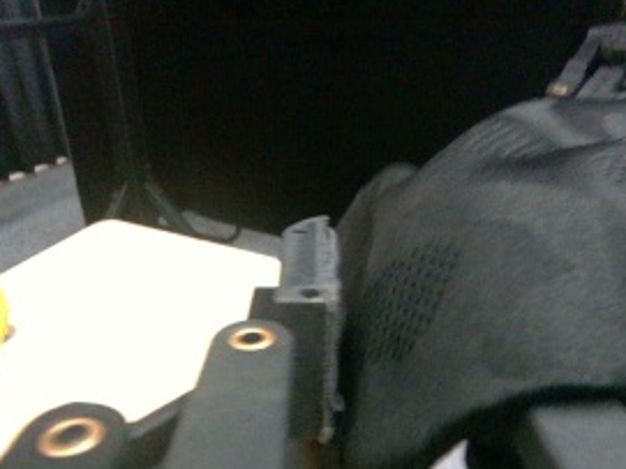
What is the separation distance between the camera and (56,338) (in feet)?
1.57

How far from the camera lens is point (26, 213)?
2.09 metres

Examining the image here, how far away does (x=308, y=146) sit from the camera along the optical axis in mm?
1191

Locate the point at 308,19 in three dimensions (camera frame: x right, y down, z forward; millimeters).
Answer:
(-10, -454, 1067)

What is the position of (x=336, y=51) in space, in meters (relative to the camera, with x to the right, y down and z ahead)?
(0.048, -0.384, 1.064)

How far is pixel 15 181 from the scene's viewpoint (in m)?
2.39

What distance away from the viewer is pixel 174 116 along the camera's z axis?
136.4 centimetres

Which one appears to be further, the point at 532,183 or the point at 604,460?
the point at 532,183

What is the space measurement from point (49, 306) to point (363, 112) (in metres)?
0.76

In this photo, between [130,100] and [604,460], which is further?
[130,100]

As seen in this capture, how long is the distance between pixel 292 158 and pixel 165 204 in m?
0.42

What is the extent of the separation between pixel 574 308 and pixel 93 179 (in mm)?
1684

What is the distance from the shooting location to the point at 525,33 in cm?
87.4

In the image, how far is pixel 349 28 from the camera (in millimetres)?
1029

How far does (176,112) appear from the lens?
1353mm

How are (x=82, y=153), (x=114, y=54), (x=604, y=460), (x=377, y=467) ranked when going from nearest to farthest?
(x=604, y=460) < (x=377, y=467) < (x=114, y=54) < (x=82, y=153)

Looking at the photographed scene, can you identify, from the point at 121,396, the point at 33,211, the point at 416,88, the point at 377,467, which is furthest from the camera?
the point at 33,211

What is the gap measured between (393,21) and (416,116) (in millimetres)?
187

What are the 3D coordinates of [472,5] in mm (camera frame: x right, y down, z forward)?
(284, -408, 899)

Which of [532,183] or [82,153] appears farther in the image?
[82,153]

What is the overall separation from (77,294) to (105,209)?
3.796 feet

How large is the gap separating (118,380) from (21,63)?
232.6cm

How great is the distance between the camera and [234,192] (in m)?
1.37
